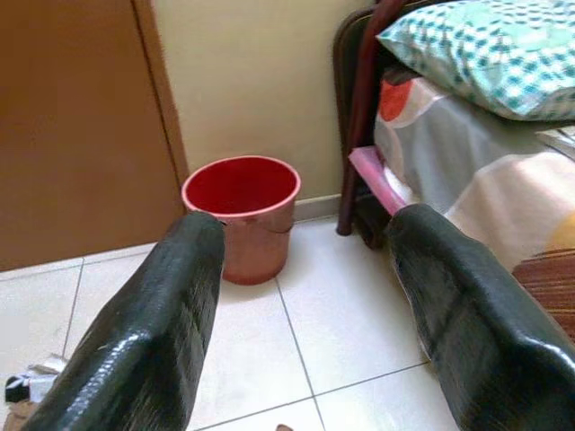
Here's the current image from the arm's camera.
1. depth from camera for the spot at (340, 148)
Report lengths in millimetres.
Around 1104 mm.
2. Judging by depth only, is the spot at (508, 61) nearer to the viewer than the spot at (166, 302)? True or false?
false
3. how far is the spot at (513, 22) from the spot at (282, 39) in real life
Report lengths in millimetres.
Straight line: 483 mm.
